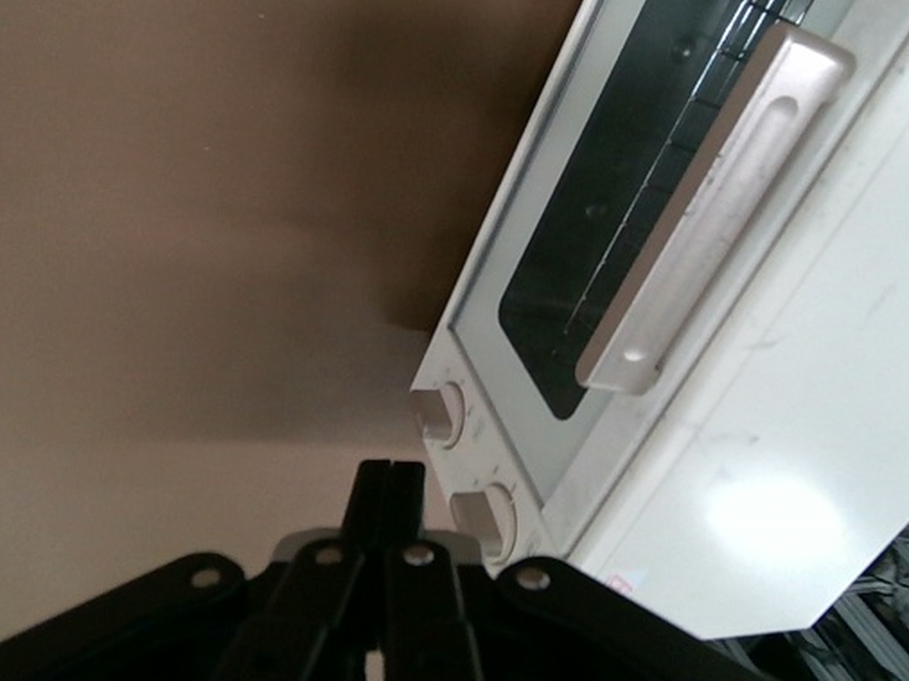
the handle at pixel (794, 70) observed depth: 199 millimetres.
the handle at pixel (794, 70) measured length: 132 millimetres.
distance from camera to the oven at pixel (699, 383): 237 millimetres.
